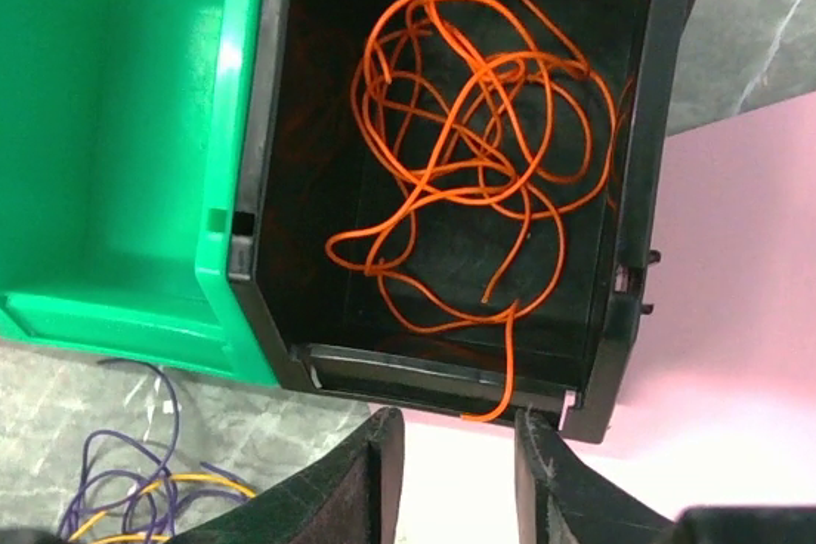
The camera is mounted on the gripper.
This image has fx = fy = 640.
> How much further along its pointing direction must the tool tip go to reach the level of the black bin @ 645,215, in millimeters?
Still 56 millimeters.
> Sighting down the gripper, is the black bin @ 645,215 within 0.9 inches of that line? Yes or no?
No.
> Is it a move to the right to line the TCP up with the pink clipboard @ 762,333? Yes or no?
Yes.
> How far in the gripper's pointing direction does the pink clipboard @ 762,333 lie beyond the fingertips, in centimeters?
Around 8.0 centimeters to go.
